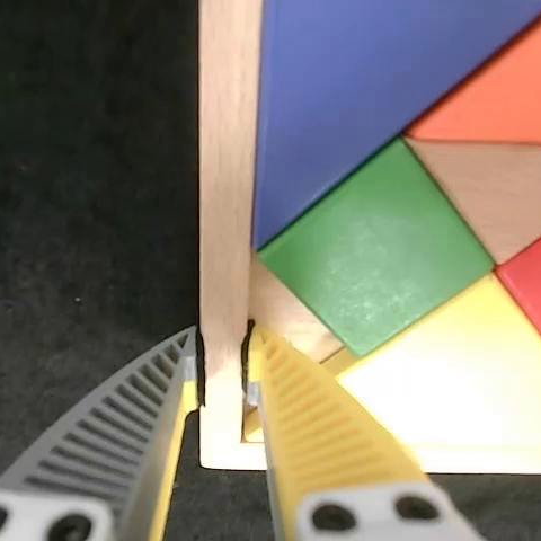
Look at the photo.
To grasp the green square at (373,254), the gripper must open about 3.4 centimetres.
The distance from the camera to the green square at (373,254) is 10.2 centimetres.
